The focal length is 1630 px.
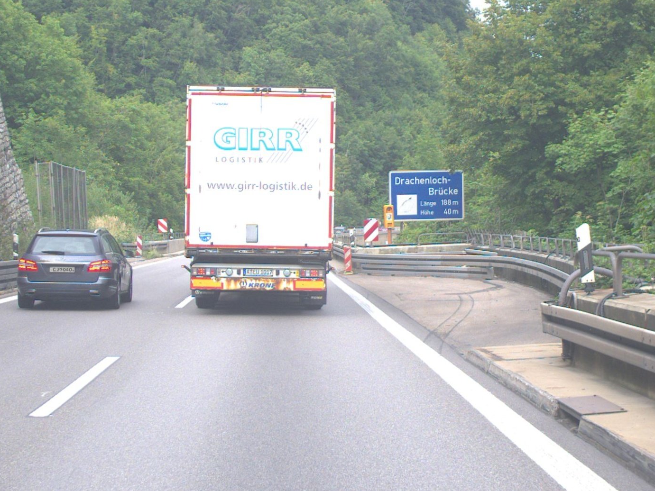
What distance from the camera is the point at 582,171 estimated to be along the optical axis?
57.6 m

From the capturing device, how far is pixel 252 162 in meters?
26.9

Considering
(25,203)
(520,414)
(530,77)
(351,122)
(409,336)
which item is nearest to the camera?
(520,414)

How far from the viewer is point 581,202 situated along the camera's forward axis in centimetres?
5513

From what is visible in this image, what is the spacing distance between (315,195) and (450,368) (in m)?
9.73

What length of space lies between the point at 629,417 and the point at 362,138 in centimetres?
1545

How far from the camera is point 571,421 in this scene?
1280 cm

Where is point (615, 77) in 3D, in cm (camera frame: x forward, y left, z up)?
(5529, -975, 567)

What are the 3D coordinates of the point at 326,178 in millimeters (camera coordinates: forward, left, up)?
(26957, 17, 1096)

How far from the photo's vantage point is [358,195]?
2712cm

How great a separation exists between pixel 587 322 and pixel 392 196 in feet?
139

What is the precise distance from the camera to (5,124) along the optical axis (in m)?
48.4

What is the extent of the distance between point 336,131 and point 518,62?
101 ft

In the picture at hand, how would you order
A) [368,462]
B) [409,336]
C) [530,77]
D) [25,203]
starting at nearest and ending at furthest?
[368,462]
[409,336]
[25,203]
[530,77]

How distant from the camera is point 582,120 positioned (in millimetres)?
58154

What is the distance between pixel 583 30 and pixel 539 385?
142ft

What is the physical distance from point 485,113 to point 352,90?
96.8 feet

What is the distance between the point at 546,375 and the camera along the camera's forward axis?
1532 cm

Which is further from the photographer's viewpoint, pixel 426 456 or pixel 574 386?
pixel 574 386

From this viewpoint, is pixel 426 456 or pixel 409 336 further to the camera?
pixel 409 336

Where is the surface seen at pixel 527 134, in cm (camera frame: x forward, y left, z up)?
(5584, -685, 377)

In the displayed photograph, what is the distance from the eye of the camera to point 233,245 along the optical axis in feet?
88.3

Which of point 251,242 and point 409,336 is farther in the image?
point 251,242
